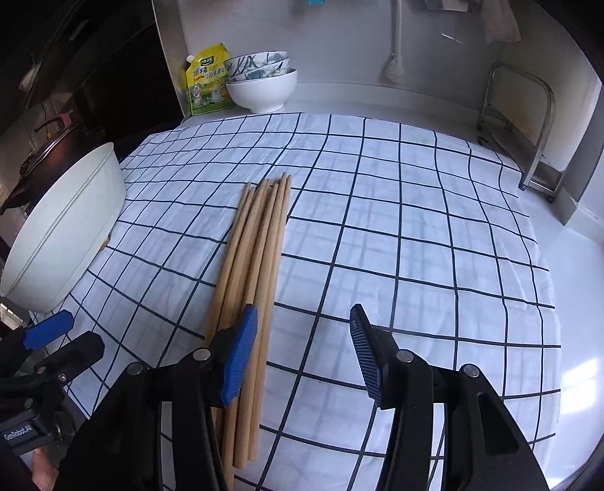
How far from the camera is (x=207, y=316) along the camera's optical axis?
0.15 m

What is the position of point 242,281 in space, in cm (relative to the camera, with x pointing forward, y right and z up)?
(15.5, -4.2, -1.7)

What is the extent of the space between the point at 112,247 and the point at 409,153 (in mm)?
374

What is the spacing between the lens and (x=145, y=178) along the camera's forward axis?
28.4 cm

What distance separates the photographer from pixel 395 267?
0.518 ft

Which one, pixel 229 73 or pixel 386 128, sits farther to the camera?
pixel 229 73

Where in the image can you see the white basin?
[64,241]

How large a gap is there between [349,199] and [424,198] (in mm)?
75

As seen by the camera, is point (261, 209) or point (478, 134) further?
point (478, 134)

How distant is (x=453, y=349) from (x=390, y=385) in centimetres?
8.5

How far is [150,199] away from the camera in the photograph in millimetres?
244

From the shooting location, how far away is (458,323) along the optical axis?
0.414 feet

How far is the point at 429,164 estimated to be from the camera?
23.2 centimetres

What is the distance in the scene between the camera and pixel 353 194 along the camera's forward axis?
20.8 cm

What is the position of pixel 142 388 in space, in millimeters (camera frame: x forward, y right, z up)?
(54, -53, -43)

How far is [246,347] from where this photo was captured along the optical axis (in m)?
0.10

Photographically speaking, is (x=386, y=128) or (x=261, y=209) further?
(x=386, y=128)

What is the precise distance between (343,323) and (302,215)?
100mm
